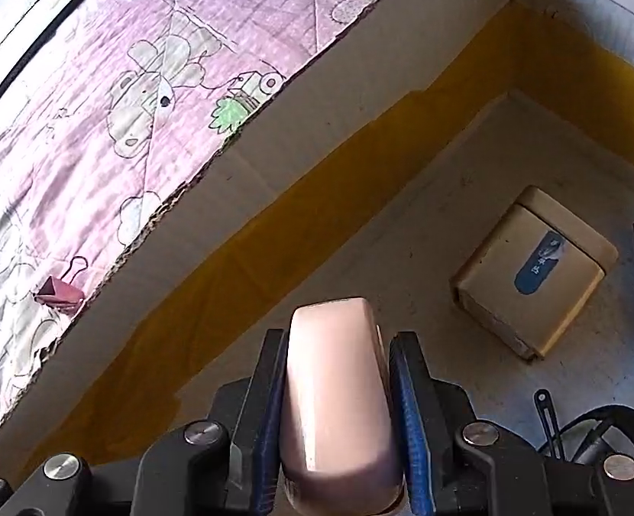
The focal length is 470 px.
<question>Who is nearer to the camera, the surface at (512, 50) or the surface at (328, 290)?</question>
<answer>the surface at (512, 50)</answer>
<question>Tell me how far it is between the surface at (307, 92) and the surface at (409, 111).</question>
<answer>5.9 cm</answer>
<question>Is it the case that the surface at (307, 92) is closer to the camera than the surface at (409, 111)?</question>
<answer>yes</answer>
<question>Which one is closer up, the surface at (499, 165) or the surface at (481, 61)?</question>
<answer>the surface at (481, 61)</answer>
<question>Determine the distance from the surface at (512, 50) to the surface at (328, 290).</question>
<answer>14.4 cm</answer>
<question>Is the surface at (559, 361) less than 40 cm out from the lens?</question>
<answer>yes</answer>
<question>how far is the surface at (481, 61) from the surface at (559, 361) in real life</question>
<answer>13.5 cm</answer>
